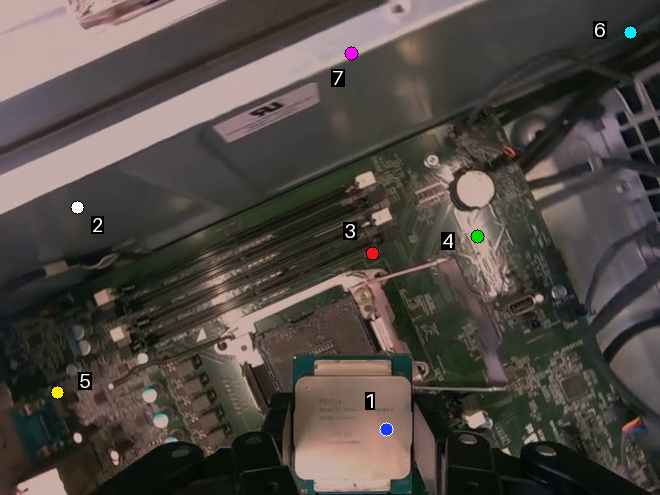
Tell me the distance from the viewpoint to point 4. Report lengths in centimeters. 22.6 centimeters.
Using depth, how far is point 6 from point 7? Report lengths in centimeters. 20.9 centimeters.
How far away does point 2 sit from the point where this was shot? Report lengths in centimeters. 12.4 centimeters.
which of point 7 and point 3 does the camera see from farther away Point 3.
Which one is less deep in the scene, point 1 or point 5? Point 1.
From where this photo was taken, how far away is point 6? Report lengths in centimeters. 20.5 centimeters.
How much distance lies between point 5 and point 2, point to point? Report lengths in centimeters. 15.8 centimeters.
